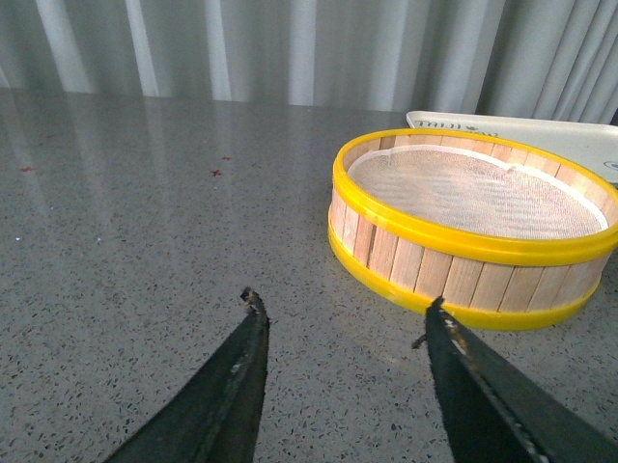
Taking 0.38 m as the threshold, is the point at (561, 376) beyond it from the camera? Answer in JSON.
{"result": false}

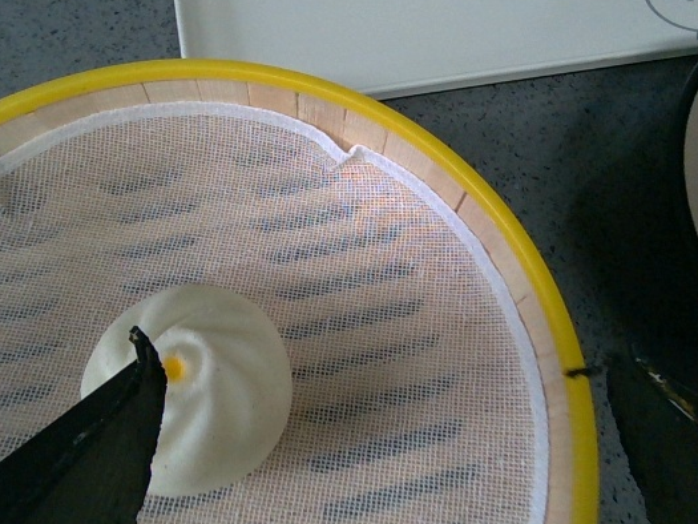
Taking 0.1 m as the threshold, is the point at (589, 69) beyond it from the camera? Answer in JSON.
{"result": true}

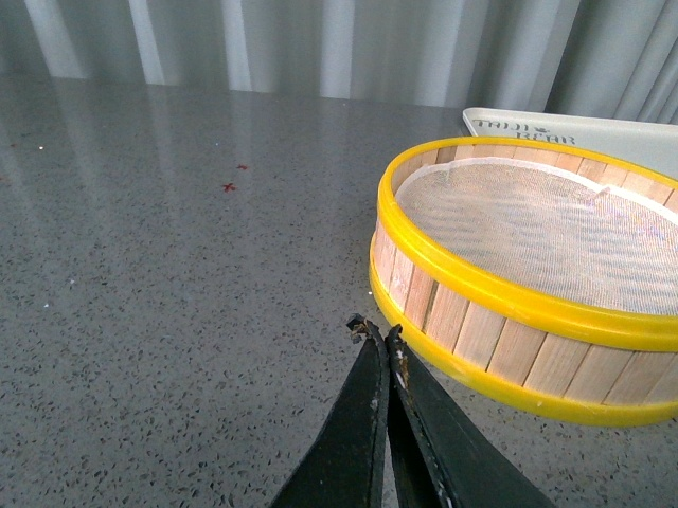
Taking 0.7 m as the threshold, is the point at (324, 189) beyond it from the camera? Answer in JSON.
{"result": false}

